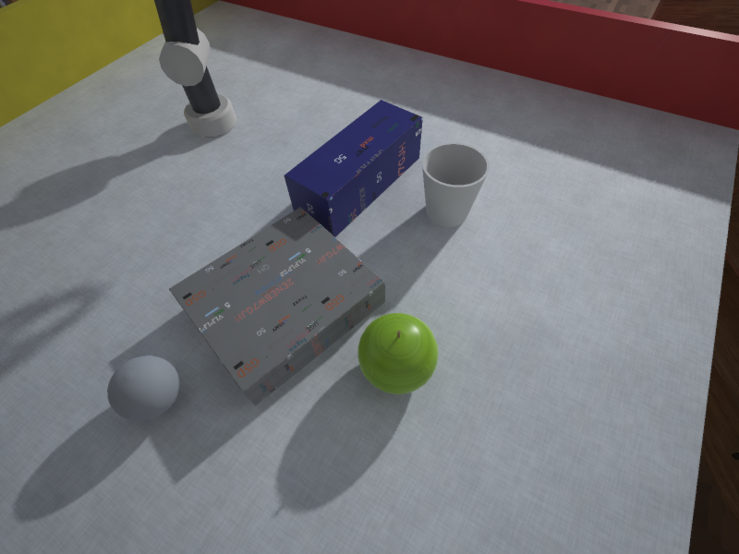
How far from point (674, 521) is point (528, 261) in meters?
0.277

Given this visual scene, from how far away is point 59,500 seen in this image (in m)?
0.357

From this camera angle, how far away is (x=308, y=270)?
17.16 inches

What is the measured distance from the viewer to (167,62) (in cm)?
54.7

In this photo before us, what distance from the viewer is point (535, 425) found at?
14.90 inches

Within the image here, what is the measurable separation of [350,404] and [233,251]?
217mm

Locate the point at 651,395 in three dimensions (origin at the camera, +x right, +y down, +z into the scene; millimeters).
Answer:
(277, 117, 390)

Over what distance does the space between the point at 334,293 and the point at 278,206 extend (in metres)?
0.199

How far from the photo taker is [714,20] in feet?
2.206

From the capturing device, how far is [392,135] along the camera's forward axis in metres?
0.521

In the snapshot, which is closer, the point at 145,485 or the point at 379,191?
the point at 145,485

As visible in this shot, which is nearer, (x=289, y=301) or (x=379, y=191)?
(x=289, y=301)

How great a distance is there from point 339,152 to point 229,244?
18.5 centimetres

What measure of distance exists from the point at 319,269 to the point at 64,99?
660 mm

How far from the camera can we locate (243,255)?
17.77 inches

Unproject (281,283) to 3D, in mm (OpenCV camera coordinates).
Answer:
(-95, 7, 427)

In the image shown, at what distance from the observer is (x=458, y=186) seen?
447 mm

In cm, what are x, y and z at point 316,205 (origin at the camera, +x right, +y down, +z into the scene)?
(-6.5, -8.7, 48.5)

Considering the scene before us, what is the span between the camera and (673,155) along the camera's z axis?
58.3 cm

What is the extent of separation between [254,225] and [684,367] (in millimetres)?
520

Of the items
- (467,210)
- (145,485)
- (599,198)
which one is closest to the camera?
(145,485)

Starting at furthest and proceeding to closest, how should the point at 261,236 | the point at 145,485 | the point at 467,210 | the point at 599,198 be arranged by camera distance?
the point at 599,198, the point at 467,210, the point at 261,236, the point at 145,485

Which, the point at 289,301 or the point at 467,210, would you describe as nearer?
the point at 289,301
